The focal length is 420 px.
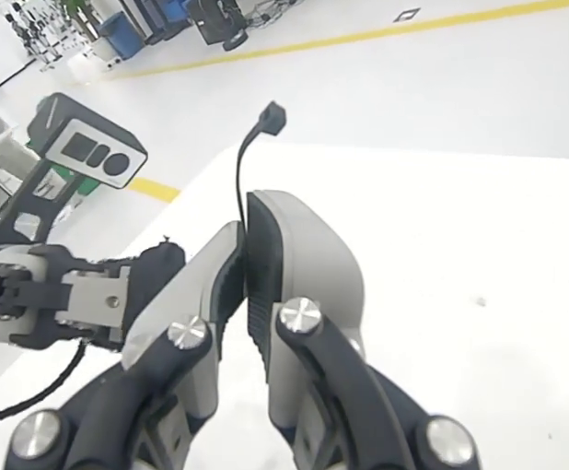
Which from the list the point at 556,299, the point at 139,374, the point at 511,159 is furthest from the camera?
the point at 511,159

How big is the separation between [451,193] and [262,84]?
2464 mm

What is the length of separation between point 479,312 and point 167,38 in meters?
5.352

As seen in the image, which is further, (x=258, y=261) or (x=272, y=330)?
(x=258, y=261)

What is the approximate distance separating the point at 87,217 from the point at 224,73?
156.6 cm

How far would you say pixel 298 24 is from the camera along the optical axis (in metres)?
3.148

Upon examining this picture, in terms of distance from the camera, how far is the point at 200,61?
3.664 meters

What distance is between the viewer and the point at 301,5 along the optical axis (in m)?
3.449

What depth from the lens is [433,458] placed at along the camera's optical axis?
0.070m

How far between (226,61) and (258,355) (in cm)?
336.9

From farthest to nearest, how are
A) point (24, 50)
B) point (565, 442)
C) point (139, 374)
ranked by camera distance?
1. point (24, 50)
2. point (565, 442)
3. point (139, 374)

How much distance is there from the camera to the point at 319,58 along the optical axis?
2567mm

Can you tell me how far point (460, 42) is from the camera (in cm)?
197.9

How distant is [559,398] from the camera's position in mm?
298

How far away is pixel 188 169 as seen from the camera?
7.623ft

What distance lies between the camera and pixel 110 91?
439.2 centimetres

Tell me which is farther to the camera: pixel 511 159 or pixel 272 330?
pixel 511 159

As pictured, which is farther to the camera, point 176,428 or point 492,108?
point 492,108

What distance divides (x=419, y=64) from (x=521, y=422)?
2.011 metres

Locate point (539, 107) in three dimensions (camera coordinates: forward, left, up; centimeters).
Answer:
(148.6, -86.0, 44.3)

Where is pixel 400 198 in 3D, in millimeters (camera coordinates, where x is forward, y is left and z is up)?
(481, -127, 43)

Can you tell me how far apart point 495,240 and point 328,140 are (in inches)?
62.77

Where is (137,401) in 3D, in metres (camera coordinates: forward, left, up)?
(0.072, 0.027, -0.030)
